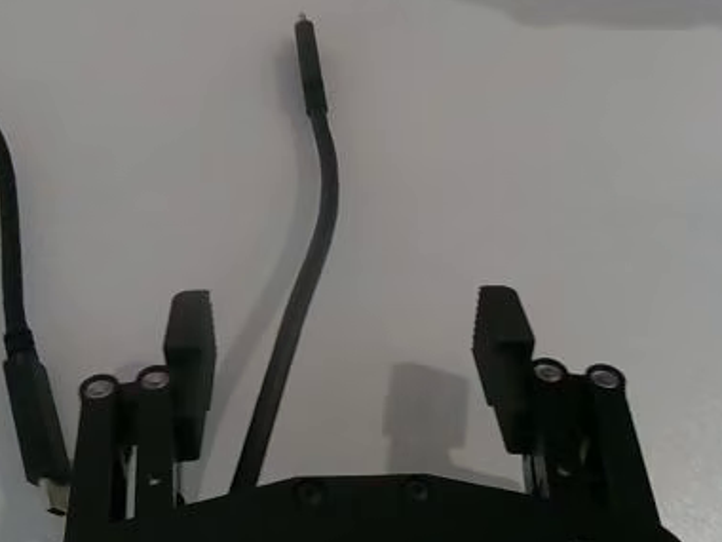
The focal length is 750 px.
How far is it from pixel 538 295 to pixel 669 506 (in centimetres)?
5.8

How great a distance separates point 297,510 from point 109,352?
8.4 centimetres

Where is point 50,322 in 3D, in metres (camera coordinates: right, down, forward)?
(-0.077, 0.013, 0.181)

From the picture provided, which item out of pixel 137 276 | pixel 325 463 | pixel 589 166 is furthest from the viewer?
pixel 589 166

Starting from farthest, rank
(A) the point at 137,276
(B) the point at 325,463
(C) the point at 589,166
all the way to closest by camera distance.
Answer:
(C) the point at 589,166 > (A) the point at 137,276 > (B) the point at 325,463

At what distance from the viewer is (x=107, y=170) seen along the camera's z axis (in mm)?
211

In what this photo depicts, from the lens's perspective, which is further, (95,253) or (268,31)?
(268,31)

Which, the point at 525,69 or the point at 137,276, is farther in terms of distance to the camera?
the point at 525,69

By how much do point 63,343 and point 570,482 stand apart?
119 mm

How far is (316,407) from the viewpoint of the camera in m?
0.173

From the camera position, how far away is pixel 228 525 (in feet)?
0.357

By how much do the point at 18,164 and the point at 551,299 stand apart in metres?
0.153

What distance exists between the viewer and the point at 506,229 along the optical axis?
0.208 metres

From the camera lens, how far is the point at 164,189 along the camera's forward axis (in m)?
0.209

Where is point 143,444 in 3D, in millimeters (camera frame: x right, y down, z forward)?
(-39, 31, 134)

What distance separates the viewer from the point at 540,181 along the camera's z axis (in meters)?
0.219

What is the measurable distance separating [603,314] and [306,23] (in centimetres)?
13.4

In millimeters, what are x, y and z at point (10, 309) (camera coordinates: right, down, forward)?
(-85, 9, 177)

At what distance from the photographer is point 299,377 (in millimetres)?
178

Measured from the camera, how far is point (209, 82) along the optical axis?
23.6 cm

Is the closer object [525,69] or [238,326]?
[238,326]

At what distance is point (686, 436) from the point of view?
0.175 metres
